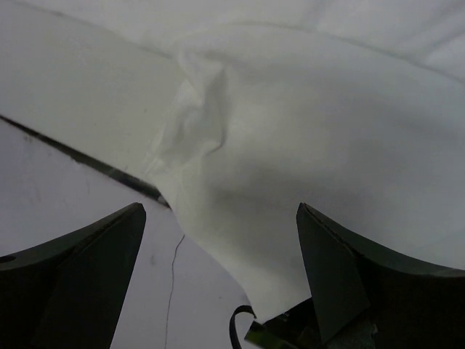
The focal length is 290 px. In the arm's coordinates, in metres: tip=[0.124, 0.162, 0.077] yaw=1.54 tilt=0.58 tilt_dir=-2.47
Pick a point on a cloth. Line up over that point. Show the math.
Cloth: at (327, 105)
Going straight down, the gripper lands at: (259, 165)
Offset right in the picture ≈ 0.041 m
Offset up in the picture ≈ 0.047 m
Picture right, in the arm's axes = (cos(yaw), sin(yaw)) = (cos(1.54), sin(1.54)) = (0.031, 1.000)
Picture up, in the arm's axes = (-sin(yaw), cos(yaw)) = (-1.000, 0.031)
Move = offset right × picture right + offset up × picture up = 0.041 × (0.031, 1.000) + 0.047 × (-1.000, 0.031) = (-0.046, 0.042) m
Target = tip + move = (0.124, 0.162) + (-0.046, 0.042) = (0.078, 0.204) m
Distance to move = √((-0.046)² + 0.042²) = 0.062 m
Lined up before moving (within 0.02 m)? 0.062 ≥ 0.02, so no
